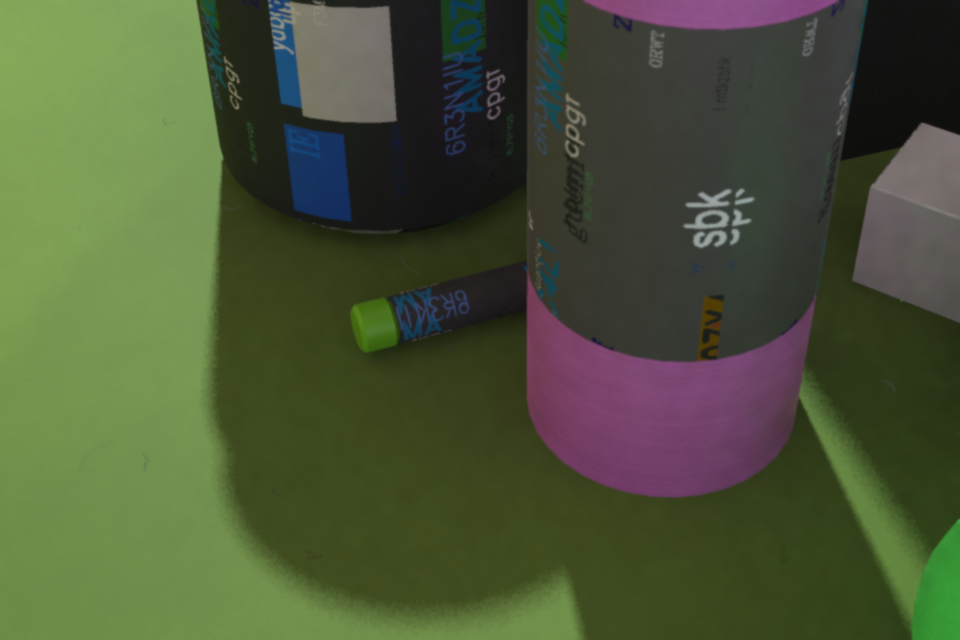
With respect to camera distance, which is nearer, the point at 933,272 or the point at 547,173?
the point at 547,173

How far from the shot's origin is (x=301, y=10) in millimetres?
348

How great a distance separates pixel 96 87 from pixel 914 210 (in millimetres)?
228

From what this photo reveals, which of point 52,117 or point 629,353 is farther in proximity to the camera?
point 52,117

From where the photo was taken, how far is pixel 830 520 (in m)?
0.327

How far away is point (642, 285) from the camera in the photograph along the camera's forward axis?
293 millimetres

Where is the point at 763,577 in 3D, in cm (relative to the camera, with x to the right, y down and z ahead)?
(5.7, 5.2, 31.7)

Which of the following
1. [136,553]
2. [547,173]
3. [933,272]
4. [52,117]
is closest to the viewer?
[547,173]

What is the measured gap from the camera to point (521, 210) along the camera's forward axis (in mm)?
403

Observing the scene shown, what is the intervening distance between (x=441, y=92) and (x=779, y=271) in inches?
4.08

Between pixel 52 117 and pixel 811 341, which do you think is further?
pixel 52 117

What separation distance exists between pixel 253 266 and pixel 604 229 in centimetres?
12.7

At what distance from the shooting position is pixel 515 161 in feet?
1.289

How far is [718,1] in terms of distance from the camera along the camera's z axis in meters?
0.250

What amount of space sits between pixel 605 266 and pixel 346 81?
0.095 m

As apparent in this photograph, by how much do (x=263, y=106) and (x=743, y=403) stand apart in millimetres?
136

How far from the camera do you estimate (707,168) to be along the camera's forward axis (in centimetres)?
27.3

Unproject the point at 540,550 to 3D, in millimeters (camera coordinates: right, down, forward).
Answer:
(12, 47, 322)

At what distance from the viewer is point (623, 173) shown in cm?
27.8

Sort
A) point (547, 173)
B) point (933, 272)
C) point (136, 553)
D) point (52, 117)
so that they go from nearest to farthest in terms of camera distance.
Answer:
1. point (547, 173)
2. point (136, 553)
3. point (933, 272)
4. point (52, 117)

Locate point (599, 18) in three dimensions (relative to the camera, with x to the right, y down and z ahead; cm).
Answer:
(2.0, -5.0, 26.0)

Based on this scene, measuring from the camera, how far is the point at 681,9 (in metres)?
0.252

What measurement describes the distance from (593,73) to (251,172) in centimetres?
14.7
